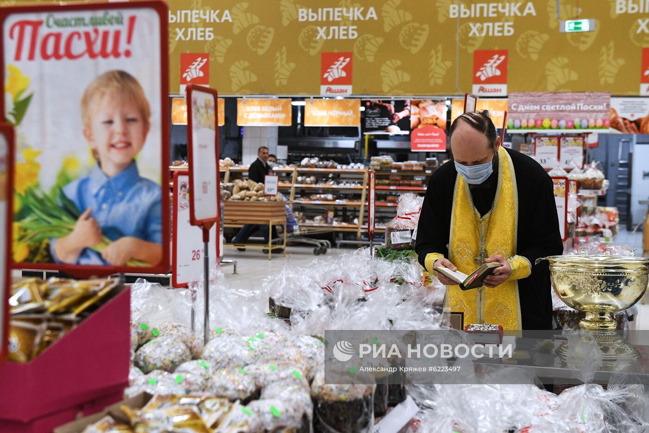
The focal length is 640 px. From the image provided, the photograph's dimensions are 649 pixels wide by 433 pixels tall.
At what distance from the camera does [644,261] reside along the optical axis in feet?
6.47

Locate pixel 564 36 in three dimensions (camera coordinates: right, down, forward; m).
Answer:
(2.67, -1.99, 7.09)

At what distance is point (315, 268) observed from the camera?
2900mm

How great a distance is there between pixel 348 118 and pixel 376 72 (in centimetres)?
396

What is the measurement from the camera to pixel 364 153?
1577 cm

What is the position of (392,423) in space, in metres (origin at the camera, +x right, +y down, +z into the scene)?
(0.14, 0.44, 1.35)

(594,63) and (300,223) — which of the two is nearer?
(594,63)

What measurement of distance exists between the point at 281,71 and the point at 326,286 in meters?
5.73

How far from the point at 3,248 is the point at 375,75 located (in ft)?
23.3

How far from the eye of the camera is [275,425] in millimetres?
1106

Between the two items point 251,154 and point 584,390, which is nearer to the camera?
point 584,390

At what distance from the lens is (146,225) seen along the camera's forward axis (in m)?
1.17

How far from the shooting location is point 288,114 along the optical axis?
11625 millimetres

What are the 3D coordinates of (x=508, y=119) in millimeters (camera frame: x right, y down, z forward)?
(1963, -1030, 6824)

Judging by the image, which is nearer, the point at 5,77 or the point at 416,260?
the point at 5,77

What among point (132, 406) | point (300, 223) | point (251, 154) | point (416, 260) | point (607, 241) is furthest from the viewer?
point (251, 154)

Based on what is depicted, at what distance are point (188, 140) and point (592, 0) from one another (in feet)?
22.4

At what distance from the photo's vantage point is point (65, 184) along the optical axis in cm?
118

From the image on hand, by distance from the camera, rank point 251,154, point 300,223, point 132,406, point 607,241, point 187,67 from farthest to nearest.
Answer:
point 251,154, point 300,223, point 187,67, point 607,241, point 132,406

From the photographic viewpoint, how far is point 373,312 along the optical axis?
1.62m

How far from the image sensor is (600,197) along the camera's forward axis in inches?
679

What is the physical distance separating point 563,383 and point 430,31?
6.01 meters

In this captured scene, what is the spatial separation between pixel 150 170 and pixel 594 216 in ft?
21.8
